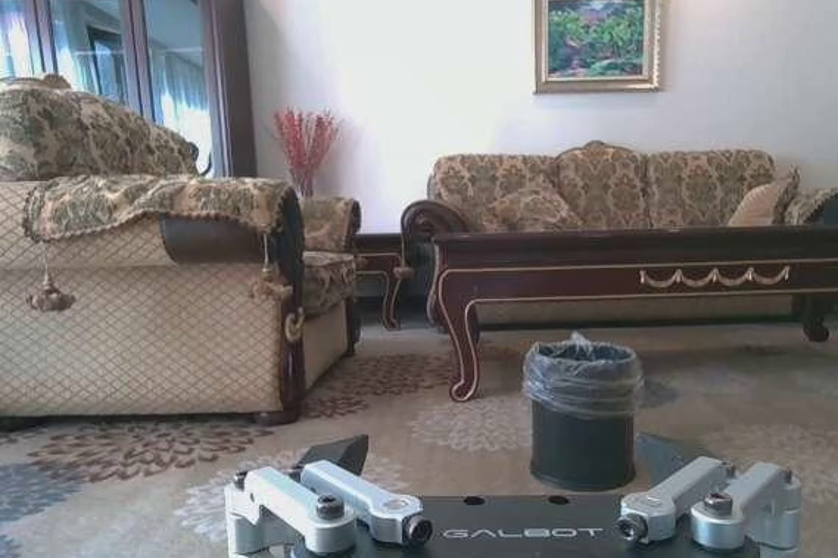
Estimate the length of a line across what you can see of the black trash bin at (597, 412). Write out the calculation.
Physical span ≈ 20.6 cm
Edge pixels: (532, 412), (634, 412)
Span in pixels = 634 - 532 = 102 px
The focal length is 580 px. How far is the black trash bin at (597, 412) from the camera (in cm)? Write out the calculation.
Depth = focal length · physical span / span in pixels = 580 · 20.6 / 102 = 117.1 cm
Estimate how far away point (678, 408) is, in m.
1.669
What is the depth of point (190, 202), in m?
1.358
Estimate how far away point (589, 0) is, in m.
3.579
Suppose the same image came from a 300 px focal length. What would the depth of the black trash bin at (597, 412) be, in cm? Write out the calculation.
Depth = focal length · physical span / span in pixels = 300 · 20.6 / 102 = 60.6 cm
